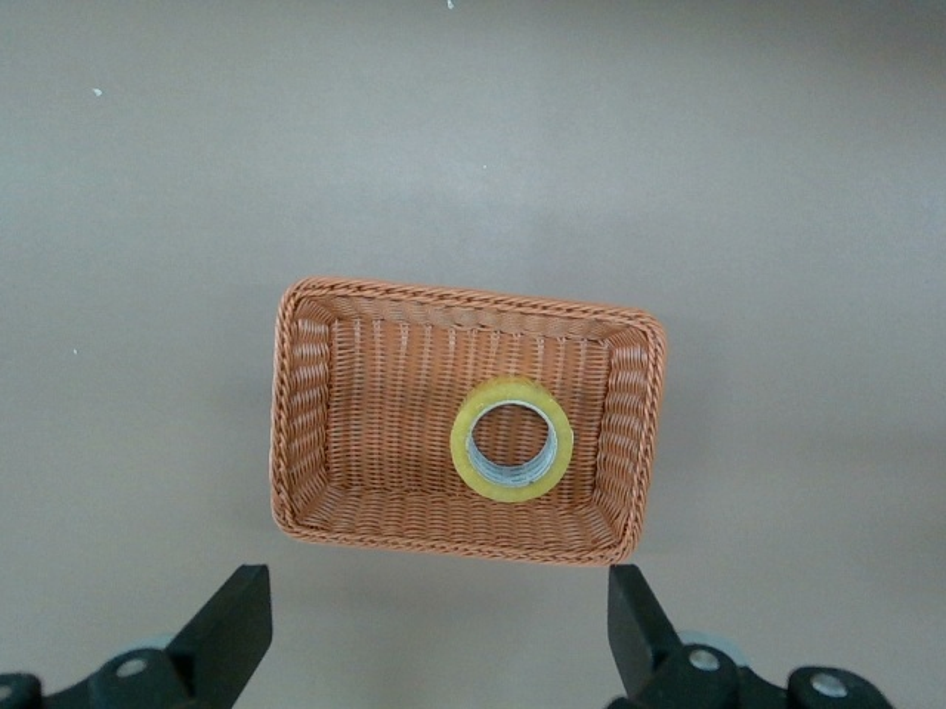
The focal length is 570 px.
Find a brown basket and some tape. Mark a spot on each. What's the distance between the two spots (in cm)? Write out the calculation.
Brown basket: pixel (379, 361), depth ≈ 56.0 cm
Tape: pixel (504, 483), depth ≈ 52.8 cm
Difference in the image plane ≈ 16.6 cm
Depth difference = 56.0 − 52.8 = 3.2 cm
Straight-line distance = √(difference in the image plane² + depth difference²) = √(16.6² + 3.2²) = 16.9 cm
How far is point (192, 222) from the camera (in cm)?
53.9
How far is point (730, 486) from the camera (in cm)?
59.2
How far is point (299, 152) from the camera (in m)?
0.53
